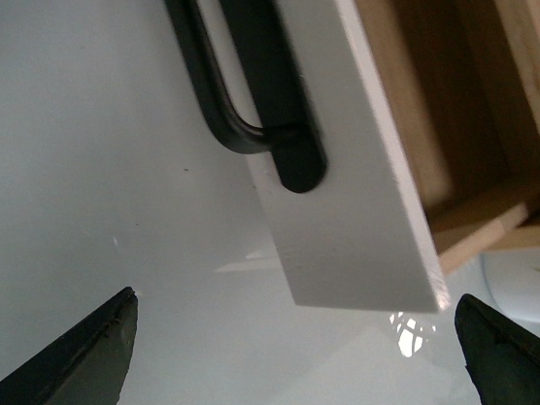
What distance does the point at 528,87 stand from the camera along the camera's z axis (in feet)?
0.60

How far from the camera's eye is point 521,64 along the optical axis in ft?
0.60

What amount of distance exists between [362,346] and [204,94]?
31.5 cm

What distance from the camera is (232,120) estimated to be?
13.3 centimetres

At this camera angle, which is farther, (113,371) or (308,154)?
(308,154)

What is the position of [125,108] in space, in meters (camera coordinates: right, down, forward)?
(-0.103, -0.067, 0.277)

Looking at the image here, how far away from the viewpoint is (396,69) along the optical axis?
25.2 centimetres

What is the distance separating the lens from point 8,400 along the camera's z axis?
0.06 metres

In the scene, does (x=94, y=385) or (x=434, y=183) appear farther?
(x=434, y=183)

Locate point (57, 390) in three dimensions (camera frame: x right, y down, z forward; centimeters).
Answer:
(-3.7, 3.3, 6.5)

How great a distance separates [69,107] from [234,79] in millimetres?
155

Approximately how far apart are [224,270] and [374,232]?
181 millimetres

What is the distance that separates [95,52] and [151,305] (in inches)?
7.13

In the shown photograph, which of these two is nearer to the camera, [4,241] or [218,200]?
[4,241]

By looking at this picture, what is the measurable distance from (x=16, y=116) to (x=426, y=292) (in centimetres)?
25.1

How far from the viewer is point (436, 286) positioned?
127 millimetres

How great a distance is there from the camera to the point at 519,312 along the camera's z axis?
1.596 ft

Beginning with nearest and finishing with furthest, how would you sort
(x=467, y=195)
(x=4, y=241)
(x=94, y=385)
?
1. (x=94, y=385)
2. (x=4, y=241)
3. (x=467, y=195)

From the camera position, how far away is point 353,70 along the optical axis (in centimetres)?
12.8

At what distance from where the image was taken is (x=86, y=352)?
74mm

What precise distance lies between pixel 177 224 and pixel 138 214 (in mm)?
29

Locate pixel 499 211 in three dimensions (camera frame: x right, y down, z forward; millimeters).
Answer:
(122, 5, 205)

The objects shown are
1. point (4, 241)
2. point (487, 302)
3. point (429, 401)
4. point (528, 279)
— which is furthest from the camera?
point (487, 302)
